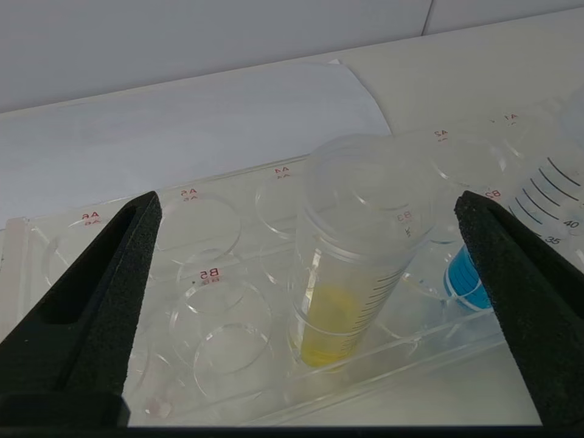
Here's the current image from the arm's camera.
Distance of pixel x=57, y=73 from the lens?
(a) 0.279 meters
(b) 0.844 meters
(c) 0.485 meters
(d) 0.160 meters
a
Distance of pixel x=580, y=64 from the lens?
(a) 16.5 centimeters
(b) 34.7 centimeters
b
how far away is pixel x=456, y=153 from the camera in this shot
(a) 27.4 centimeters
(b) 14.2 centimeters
a
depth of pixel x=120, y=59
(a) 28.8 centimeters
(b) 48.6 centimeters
a
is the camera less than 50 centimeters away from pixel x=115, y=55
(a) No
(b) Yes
b
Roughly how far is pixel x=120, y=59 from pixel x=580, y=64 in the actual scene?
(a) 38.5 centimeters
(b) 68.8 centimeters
a
